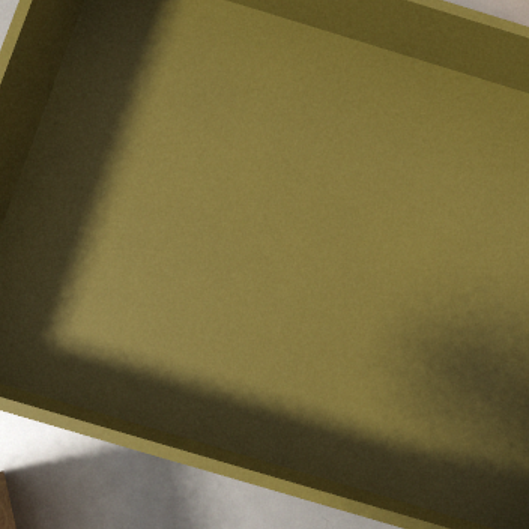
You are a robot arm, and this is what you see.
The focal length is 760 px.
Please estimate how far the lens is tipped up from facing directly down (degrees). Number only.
9
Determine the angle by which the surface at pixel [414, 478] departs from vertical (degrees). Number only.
90
